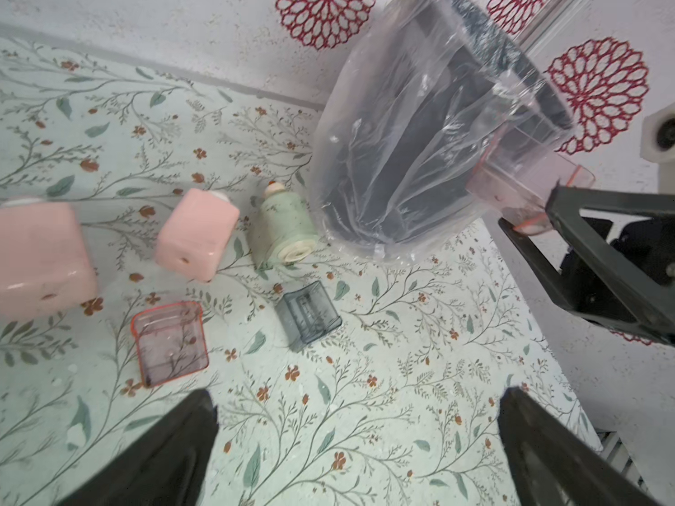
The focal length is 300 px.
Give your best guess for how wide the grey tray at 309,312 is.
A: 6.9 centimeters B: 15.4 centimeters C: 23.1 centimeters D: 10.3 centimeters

A

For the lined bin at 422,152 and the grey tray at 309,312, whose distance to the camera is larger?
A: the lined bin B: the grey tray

B

